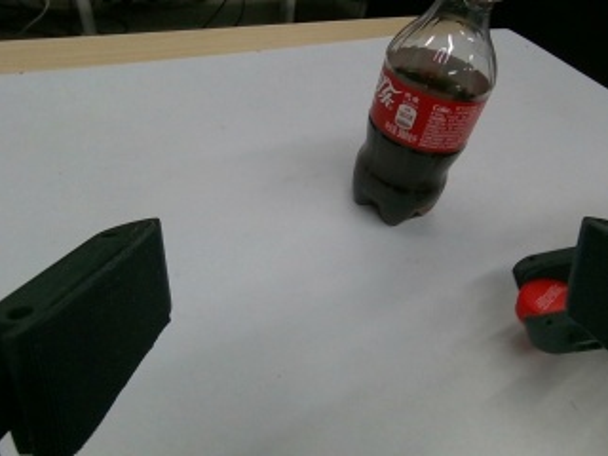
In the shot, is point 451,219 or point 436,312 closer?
point 436,312

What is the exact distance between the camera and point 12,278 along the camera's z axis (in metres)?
0.222

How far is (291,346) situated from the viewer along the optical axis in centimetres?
21.2

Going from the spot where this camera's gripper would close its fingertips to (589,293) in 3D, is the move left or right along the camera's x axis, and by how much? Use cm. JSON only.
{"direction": "right", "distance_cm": 4.2}

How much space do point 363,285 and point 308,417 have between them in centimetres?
8.2

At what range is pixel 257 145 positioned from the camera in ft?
1.045

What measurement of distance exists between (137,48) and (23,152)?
192 mm

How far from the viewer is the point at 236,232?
258 mm

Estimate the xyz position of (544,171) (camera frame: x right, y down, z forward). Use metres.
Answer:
(0.212, -0.049, 0.345)

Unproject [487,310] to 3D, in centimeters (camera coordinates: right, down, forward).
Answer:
(11.1, 5.0, 24.0)

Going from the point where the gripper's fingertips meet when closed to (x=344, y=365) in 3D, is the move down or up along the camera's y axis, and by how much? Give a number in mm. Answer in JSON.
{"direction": "down", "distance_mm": 68}

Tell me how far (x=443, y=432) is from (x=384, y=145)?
155 mm

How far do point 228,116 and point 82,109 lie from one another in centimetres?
10.6

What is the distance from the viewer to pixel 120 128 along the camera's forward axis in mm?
311

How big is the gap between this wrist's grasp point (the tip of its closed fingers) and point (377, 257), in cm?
15.1

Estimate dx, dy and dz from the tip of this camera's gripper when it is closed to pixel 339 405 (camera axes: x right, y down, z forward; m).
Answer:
(-0.003, 0.082, 0.085)

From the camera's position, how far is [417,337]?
0.223m

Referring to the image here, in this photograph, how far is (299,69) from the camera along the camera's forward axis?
40.6 centimetres

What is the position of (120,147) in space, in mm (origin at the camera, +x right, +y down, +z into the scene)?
(-126, -56, 298)

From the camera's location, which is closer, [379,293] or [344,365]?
[344,365]

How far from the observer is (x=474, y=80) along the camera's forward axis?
20.6 cm

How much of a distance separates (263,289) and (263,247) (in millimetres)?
30

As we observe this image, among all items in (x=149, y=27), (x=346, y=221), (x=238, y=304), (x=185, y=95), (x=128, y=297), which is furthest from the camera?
(x=149, y=27)

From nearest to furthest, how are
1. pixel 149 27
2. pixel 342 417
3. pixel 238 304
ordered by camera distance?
pixel 342 417, pixel 238 304, pixel 149 27

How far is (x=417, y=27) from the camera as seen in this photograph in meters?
0.212

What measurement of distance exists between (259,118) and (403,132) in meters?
0.152
